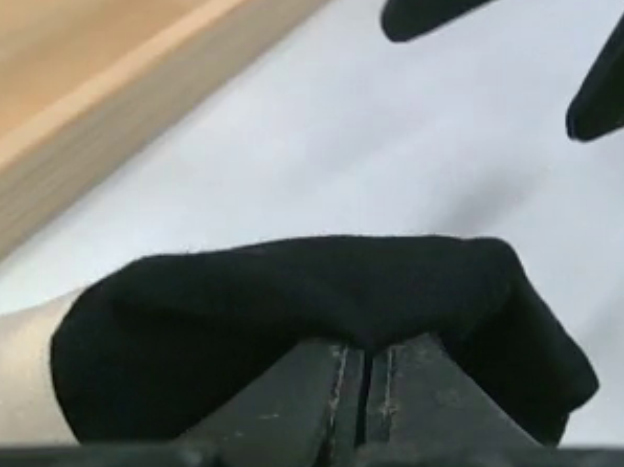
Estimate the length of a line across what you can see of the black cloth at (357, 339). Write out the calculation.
Real size ≈ 9.2 cm
Edge pixels: (53, 338), (572, 340)
Size in the image = √((572 − 53)² + (340 − 338)²) = 519 px
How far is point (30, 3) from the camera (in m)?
0.480
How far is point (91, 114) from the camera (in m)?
0.372
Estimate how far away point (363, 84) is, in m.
0.519
